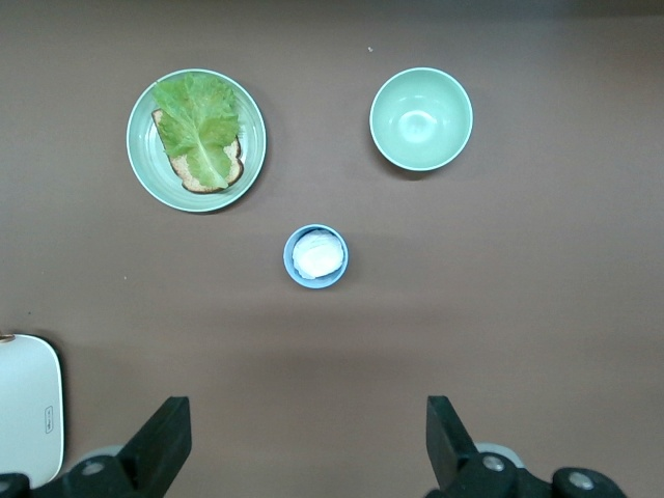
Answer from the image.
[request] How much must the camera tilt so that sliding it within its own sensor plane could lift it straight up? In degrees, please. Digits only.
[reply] 86
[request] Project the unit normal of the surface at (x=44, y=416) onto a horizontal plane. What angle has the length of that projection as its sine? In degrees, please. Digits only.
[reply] 85
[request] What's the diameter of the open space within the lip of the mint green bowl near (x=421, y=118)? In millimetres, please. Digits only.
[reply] 125
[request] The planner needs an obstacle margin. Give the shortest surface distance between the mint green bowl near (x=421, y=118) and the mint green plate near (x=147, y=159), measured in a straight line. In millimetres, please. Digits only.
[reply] 146
